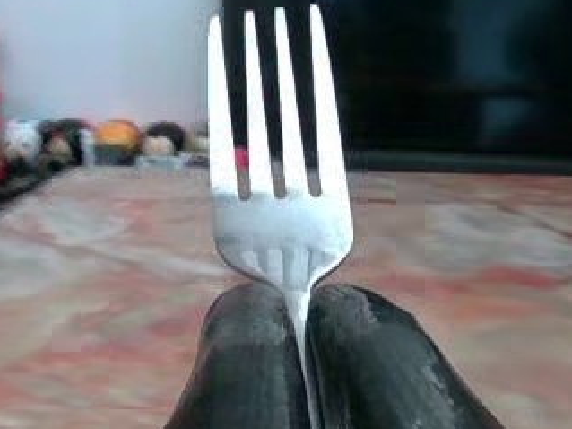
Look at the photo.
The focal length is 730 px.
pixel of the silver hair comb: No silver hair comb in view
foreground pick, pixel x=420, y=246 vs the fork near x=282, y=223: fork near x=282, y=223
